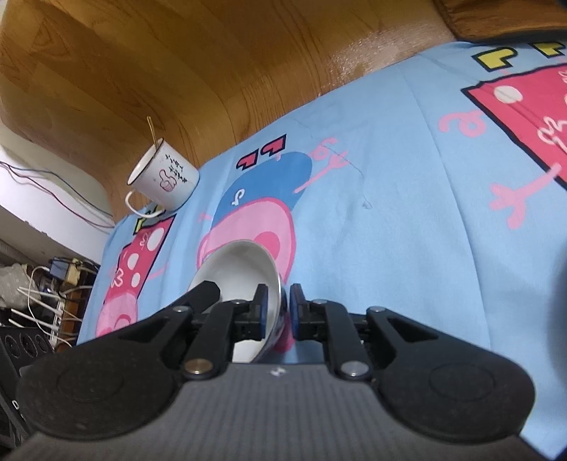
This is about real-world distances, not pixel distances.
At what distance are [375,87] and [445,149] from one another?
0.431ft

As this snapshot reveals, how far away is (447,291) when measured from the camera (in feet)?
0.386

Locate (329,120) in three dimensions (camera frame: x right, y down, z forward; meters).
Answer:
(0.057, -0.115, 0.263)

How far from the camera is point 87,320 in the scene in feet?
1.487

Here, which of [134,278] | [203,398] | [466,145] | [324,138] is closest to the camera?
[203,398]

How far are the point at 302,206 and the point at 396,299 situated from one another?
0.114 meters

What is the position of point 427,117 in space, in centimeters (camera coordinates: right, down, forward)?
(12.7, -9.2, 18.0)

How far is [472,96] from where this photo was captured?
0.156 metres

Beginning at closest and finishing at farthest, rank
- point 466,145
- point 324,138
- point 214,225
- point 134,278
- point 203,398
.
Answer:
point 203,398
point 466,145
point 324,138
point 214,225
point 134,278

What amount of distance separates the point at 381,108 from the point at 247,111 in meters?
0.215

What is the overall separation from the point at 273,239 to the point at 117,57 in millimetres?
388

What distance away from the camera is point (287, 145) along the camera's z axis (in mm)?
286

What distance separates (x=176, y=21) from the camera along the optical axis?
0.266 meters

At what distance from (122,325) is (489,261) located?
430 mm

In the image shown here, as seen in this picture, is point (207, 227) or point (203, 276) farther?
point (207, 227)

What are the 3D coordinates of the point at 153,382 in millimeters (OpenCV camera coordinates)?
(-27, 34, 47)

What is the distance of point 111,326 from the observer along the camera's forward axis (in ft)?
1.158

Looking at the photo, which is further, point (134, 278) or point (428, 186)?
point (134, 278)

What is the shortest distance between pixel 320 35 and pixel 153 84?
0.273m

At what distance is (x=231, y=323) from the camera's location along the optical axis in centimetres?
8.2

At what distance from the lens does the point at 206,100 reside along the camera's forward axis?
386 millimetres

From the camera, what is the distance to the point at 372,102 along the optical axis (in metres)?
0.235

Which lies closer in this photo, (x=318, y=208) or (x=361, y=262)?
(x=361, y=262)
